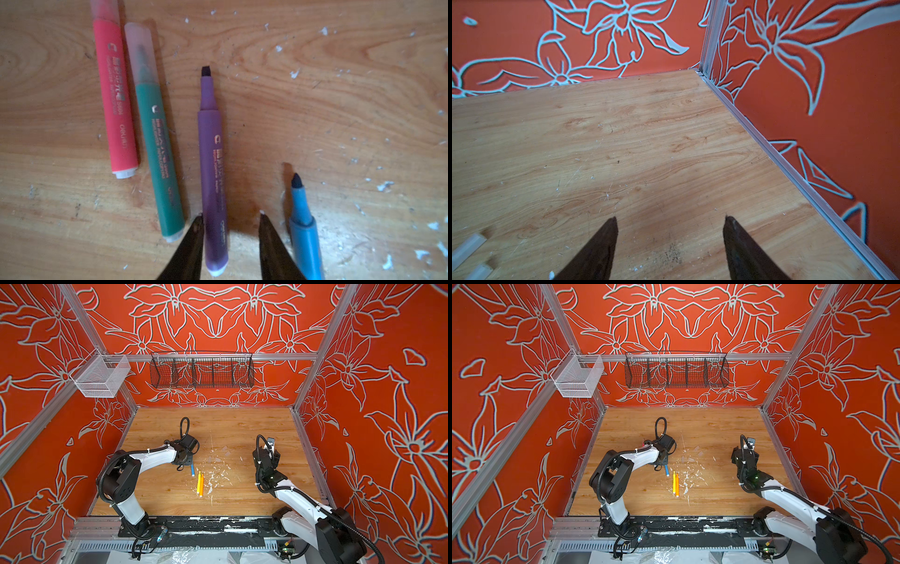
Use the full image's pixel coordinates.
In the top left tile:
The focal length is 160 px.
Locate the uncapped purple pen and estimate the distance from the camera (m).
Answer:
[212,157], 0.095 m

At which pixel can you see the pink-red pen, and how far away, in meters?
[116, 101], 0.106 meters

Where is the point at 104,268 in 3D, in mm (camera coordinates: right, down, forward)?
(-103, 104, 130)

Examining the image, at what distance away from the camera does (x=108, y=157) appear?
123 millimetres

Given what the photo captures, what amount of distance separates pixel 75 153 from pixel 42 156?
1.35 inches

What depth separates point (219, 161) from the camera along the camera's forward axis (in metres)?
0.10

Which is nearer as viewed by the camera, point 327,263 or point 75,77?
point 327,263

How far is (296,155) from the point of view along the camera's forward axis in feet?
0.33

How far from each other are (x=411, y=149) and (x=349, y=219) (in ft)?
0.17

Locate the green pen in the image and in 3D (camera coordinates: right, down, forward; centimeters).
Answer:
(160, 157), at (-4.5, 1.4, 10.3)

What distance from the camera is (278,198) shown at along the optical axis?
103 millimetres

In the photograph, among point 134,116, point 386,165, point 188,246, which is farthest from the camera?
point 134,116

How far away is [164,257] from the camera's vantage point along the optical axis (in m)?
0.12

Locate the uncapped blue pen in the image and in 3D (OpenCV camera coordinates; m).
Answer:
(302,218), at (0.043, 0.046, 0.091)

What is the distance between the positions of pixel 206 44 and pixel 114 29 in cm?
6.4

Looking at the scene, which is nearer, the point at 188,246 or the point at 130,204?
the point at 188,246

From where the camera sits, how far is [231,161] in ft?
0.35

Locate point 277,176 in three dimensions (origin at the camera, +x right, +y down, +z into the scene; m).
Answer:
(0.032, 0.025, 0.102)

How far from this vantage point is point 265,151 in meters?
0.10

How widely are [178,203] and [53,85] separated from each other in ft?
0.45

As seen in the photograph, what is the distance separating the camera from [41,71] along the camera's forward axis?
129 millimetres
